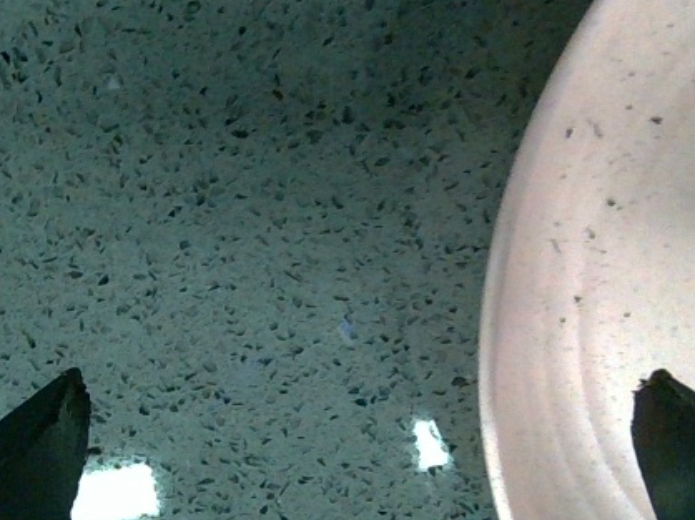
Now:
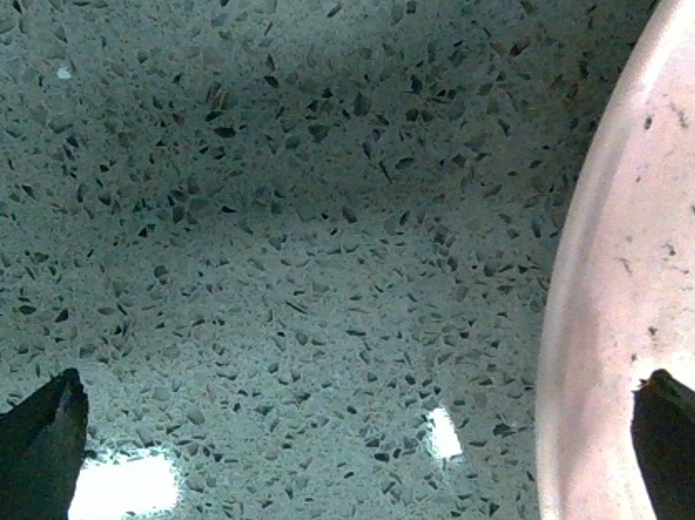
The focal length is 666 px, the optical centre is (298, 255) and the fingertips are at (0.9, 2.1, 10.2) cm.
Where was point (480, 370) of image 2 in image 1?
[442, 331]
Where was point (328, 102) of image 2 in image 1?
[322, 112]
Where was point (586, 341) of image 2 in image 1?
[522, 303]
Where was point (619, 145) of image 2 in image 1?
[544, 148]
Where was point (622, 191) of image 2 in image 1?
[550, 185]
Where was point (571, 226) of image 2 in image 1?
[506, 207]
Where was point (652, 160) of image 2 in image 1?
[574, 162]
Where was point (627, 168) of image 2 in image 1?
[553, 167]
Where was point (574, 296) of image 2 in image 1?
[511, 264]
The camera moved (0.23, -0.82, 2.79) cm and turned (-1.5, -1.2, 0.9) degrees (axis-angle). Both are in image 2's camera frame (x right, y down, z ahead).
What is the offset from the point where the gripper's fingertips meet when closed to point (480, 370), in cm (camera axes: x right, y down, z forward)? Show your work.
In image 1: (442, 331)
Lens distortion: small
With the camera's turn undone = (442, 331) rotated by (1.5, 1.2, -0.9) degrees = (457, 311)
Shift in y = 311 - 370 = -59 px
Pixels from centre = 311 - 255 = 56 px
Depth = (focal length * move down - pixels from centre * move ahead) / shift = (666 * (-0.82) - 56 * 2.79) / (-59) = (-546.12 - 156.24) / (-59) = -702.36 / (-59) = 11.9 cm
Right of the camera = (x - centre x) * depth / focal length = (480 - 298) * 11.9 / 666 = 3.3 cm
Down from the camera = (y - centre y) * depth / focal length = (370 - 255) * 11.9 / 666 = 2.1 cm
Offset = (right, down, depth) - fingertips = (3.3, 2.1, 11.9) - (0.9, 2.1, 10.2) = (2.4, 0.0, 1.7) cm
Between the fingers? no
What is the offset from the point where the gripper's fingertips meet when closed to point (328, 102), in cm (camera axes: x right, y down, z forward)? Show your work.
In image 1: (322, 112)
Lens distortion: small
With the camera's turn undone = (322, 112) rotated by (1.5, 1.2, -0.9) degrees = (334, 93)
Shift in y = 93 - 102 = -9 px, too small to triangulate
Depth by eye: about 10.8 cm
Right of the camera = (x - centre x) * depth / focal length = (328 - 298) * 10.8 / 666 = 0.5 cm
Down from the camera = (y - centre y) * depth / focal length = (102 - 255) * 10.8 / 666 = -2.5 cm
Offset = (right, down, depth) - fingertips = (0.5, -2.5, 10.8) - (0.9, 2.1, 10.2) = (-0.4, -4.6, 0.6) cm
Between the fingers? no
